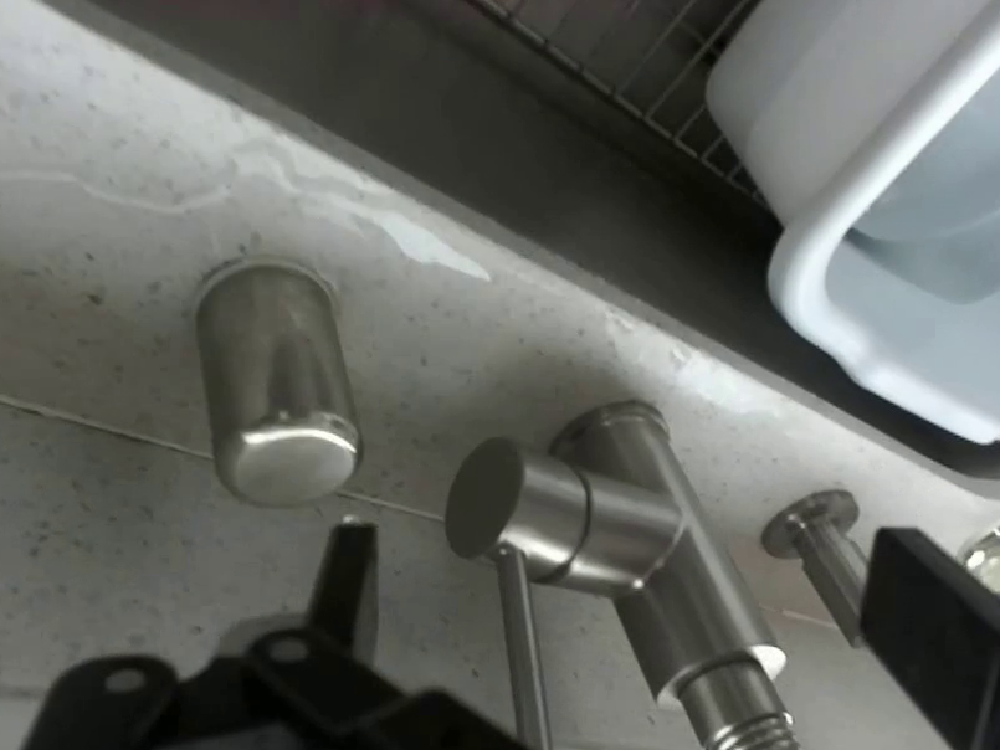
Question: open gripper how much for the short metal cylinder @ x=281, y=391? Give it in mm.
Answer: 40 millimetres

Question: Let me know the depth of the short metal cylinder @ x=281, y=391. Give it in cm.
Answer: 25.1 centimetres

